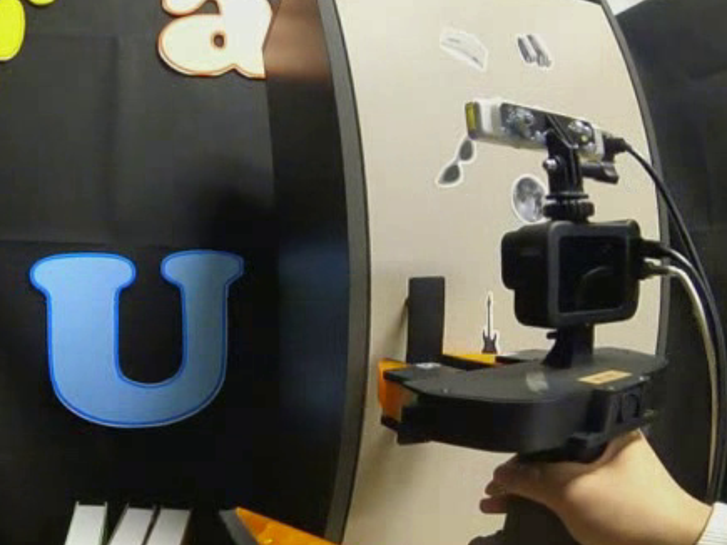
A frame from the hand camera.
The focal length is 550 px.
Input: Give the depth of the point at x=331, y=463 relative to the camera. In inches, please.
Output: That's 17.8 in.
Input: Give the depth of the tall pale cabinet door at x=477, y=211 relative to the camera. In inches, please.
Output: That's 18.1 in.
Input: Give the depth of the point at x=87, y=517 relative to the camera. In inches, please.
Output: That's 20.5 in.
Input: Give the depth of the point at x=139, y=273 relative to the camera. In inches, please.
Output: That's 29.8 in.
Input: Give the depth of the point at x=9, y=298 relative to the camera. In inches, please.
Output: That's 26.2 in.
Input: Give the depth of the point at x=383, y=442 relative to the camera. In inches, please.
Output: That's 17.5 in.
